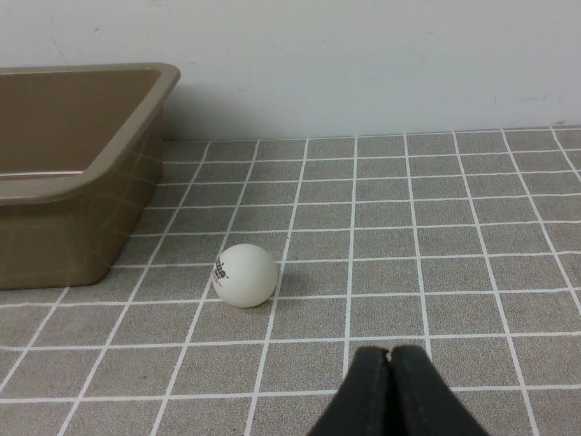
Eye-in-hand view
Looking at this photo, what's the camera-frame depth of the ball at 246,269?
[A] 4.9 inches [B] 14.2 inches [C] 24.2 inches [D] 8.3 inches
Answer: [B]
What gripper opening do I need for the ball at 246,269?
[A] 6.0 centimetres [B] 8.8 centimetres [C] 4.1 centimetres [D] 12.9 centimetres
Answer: [C]
